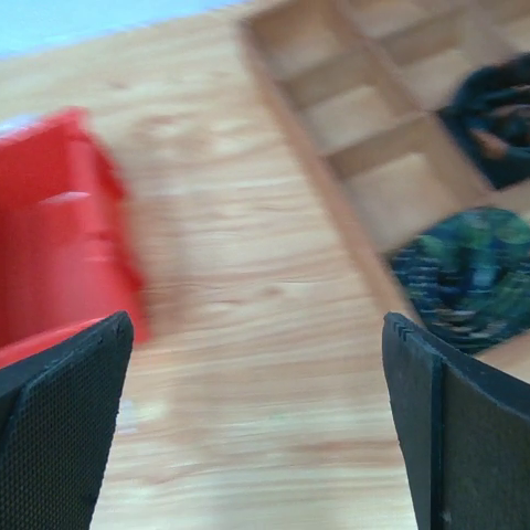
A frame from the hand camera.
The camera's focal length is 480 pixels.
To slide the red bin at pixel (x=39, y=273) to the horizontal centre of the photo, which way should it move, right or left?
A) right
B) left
A) right
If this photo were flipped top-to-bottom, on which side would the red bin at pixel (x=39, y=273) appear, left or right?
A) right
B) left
B) left
